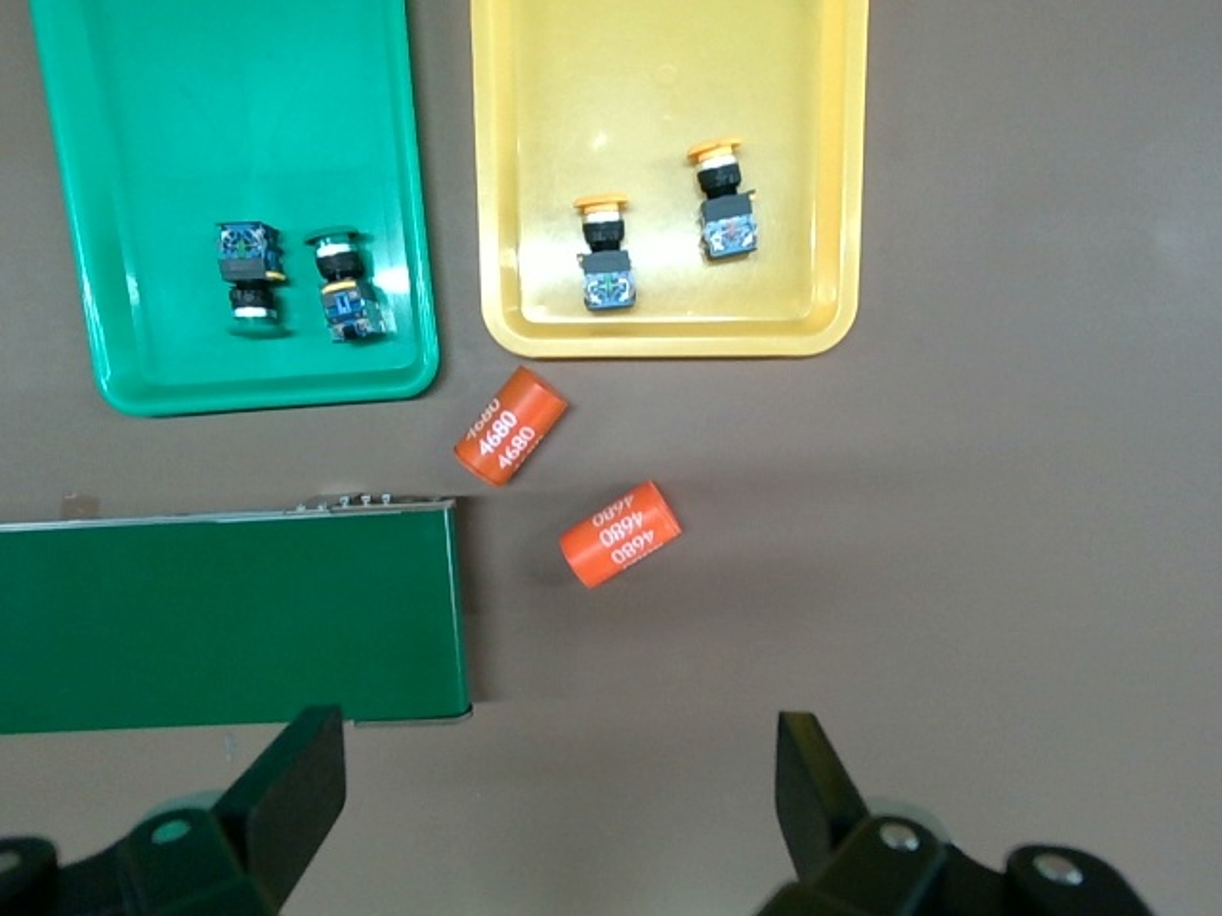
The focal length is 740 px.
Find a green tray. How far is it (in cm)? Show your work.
Pixel: (189, 96)
Edge pixels: (67, 214), (421, 180)
Size in pixels = √((421 − 67)² + (214 − 180)²) = 356 px
Actual size ≈ 25.1 cm
Distance = focal length × actual size / size in pixels = 740 × 25.1 / 356 = 52.2 cm
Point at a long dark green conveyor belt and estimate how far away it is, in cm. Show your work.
Pixel: (230, 611)
Edge pixels: (229, 514), (235, 724)
Size in pixels = √((235 − 229)² + (724 − 514)²) = 210 px
Actual size ≈ 15.1 cm
Distance = focal length × actual size / size in pixels = 740 × 15.1 / 210 = 53.2 cm
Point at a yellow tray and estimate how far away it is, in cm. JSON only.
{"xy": [667, 75], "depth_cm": 51.9}
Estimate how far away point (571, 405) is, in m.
0.555
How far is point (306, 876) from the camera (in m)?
0.612
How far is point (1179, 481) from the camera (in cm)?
55.6
